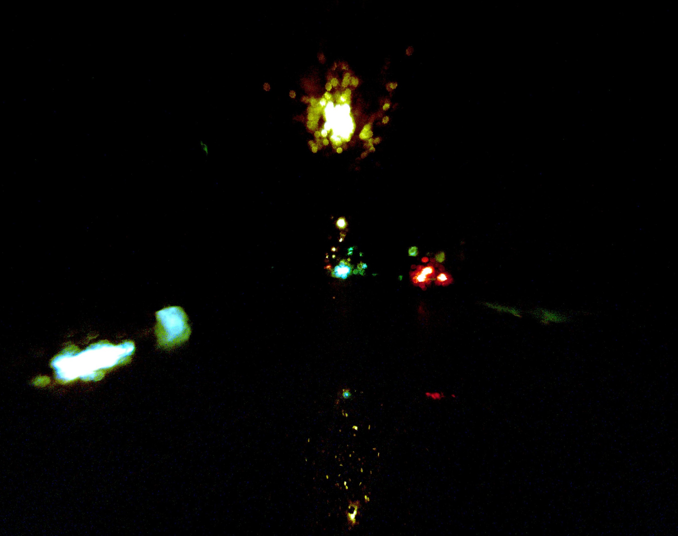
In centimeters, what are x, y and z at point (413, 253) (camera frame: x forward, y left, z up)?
(2478, -760, 182)

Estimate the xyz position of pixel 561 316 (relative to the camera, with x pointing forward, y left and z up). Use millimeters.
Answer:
(4809, -4477, -918)

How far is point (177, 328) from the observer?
404 centimetres

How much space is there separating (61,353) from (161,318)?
165 cm

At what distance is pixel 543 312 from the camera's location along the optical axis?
5.36 metres

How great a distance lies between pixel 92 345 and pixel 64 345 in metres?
0.20

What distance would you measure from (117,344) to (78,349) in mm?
350

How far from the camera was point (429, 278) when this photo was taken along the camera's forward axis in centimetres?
1335

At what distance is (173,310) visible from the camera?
155 inches

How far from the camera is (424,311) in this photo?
8727mm

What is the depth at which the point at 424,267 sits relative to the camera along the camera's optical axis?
2350 centimetres

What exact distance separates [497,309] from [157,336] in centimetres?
780

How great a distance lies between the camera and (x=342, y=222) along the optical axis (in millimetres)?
37799

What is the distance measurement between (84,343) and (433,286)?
43.5ft

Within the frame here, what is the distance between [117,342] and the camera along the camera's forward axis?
9.28 ft

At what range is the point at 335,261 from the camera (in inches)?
1615

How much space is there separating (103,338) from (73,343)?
31cm

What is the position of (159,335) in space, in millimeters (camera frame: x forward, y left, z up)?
(4000, 3042, -1079)
